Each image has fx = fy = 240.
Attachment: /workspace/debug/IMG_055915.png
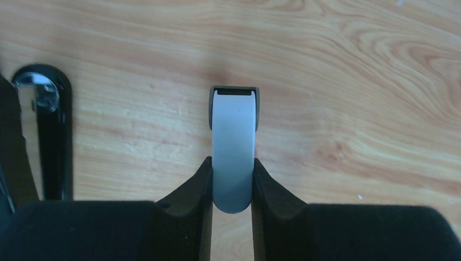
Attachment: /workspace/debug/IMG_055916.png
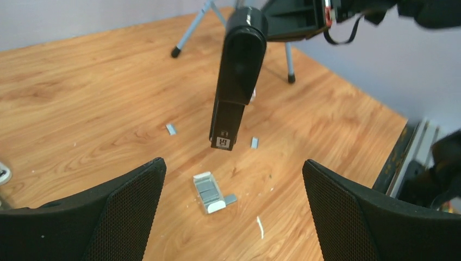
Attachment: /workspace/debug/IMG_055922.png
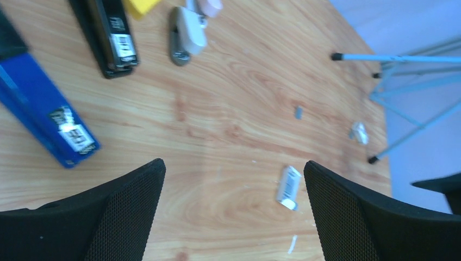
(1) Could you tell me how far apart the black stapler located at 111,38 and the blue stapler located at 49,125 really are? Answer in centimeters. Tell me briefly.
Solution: Close to 8.8cm.
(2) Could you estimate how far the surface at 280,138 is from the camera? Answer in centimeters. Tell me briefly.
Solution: About 40.6cm.
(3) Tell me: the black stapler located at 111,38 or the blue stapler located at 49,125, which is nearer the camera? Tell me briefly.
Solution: The blue stapler is in front.
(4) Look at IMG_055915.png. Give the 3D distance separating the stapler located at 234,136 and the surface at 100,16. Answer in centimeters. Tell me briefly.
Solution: Somewhere around 13.8cm.
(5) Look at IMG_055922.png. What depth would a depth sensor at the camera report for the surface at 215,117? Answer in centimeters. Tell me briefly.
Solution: 31.8cm or so.
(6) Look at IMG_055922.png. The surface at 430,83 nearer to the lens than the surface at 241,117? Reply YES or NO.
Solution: NO
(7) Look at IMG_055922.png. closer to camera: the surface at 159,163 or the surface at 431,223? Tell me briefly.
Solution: The closer one is the surface at 431,223.
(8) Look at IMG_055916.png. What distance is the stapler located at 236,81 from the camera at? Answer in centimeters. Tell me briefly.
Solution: It's roughly 16.6cm from the lens.
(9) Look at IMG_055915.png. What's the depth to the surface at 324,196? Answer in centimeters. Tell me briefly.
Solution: Approximately 22.2cm.
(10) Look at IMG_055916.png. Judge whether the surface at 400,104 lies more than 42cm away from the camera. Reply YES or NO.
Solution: YES
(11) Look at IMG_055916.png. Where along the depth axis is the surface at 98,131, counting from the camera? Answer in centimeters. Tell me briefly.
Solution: About 40.4cm from the camera.
